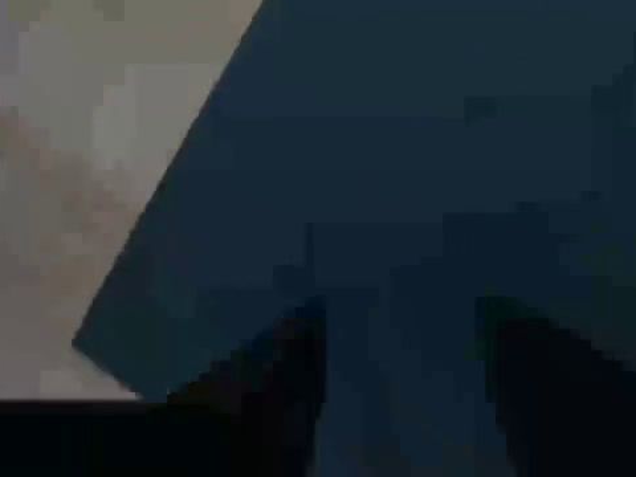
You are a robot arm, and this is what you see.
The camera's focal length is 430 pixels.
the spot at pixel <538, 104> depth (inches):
5.0
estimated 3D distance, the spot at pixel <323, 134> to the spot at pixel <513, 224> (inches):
2.7
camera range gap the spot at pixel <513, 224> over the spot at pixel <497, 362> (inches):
1.7
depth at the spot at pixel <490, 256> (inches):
5.3
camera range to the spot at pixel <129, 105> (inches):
6.8
